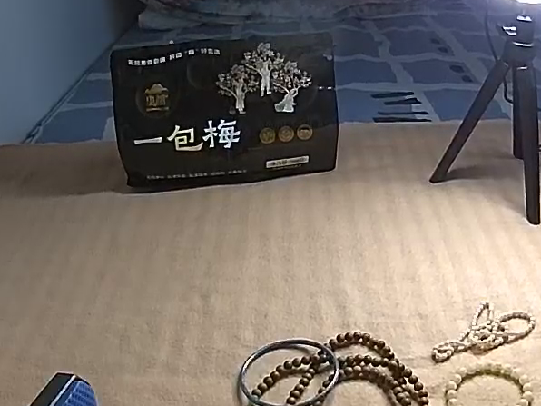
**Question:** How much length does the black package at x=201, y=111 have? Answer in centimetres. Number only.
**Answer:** 23.8

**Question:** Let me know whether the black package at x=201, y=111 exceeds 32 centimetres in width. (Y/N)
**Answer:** N

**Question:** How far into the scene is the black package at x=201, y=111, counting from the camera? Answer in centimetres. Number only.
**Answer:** 57.1

